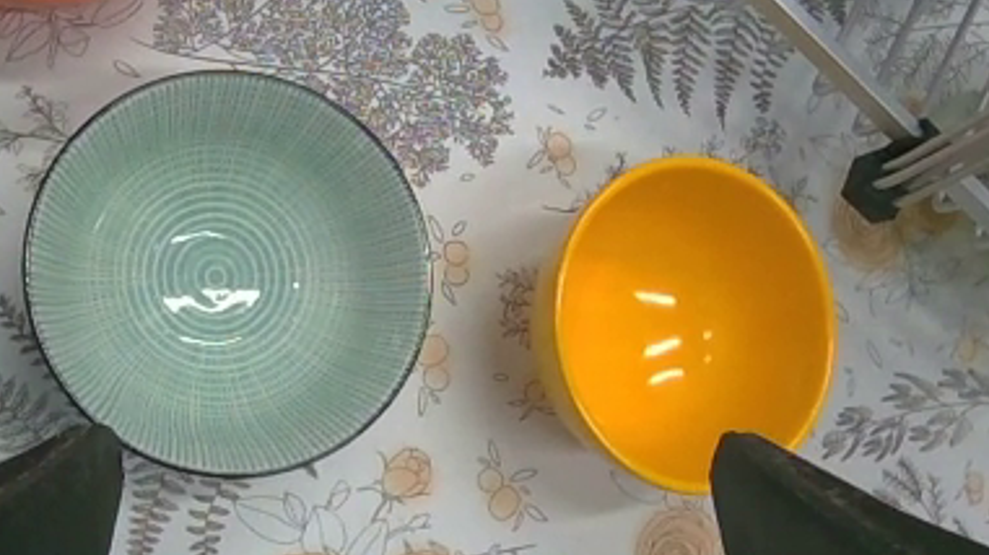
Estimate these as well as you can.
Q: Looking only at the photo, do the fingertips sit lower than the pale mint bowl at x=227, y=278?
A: yes
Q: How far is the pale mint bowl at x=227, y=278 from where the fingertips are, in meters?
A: 0.184
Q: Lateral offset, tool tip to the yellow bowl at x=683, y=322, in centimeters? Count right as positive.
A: +9.7
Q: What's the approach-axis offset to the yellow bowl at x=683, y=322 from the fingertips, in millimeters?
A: 163
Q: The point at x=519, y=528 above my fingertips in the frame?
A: no
